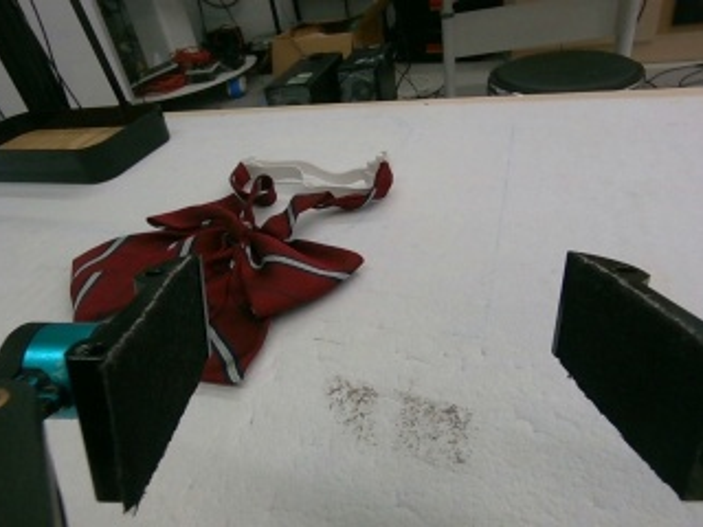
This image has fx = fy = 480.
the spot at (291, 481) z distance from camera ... 6.0 in
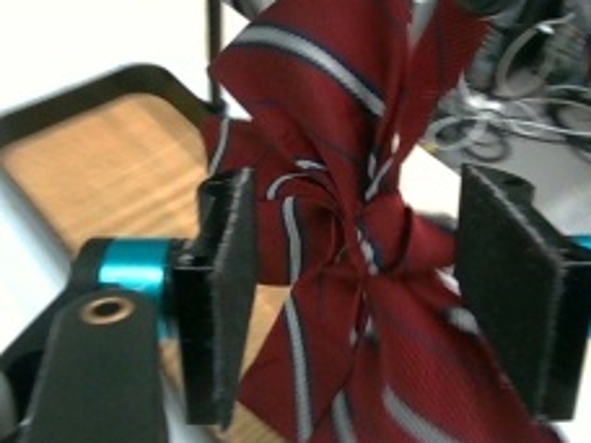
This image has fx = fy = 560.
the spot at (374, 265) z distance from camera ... 4.8 in
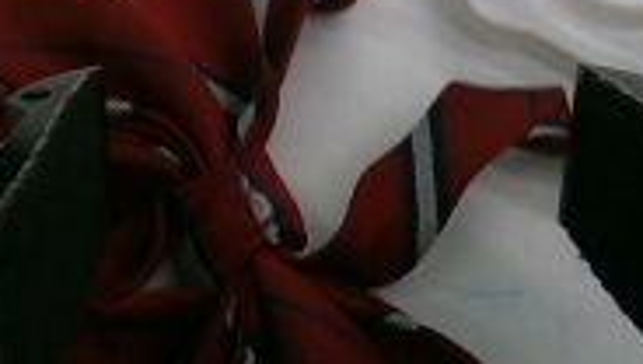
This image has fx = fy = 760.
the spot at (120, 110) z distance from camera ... 4.0 in
